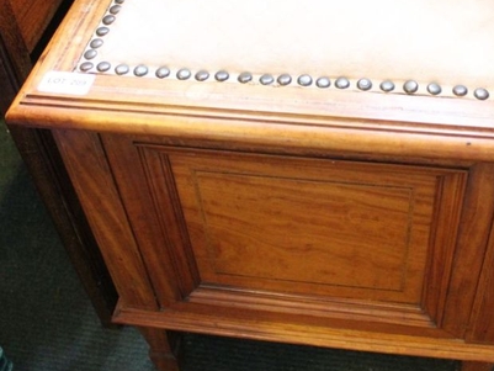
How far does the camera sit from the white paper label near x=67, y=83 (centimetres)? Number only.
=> 88.3
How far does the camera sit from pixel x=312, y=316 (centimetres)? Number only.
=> 104.1
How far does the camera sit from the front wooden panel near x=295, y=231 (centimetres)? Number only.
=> 97.3
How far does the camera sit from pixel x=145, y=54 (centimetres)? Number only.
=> 90.0
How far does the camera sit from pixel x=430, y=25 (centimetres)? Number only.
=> 90.8
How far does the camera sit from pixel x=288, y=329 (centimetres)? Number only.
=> 106.0
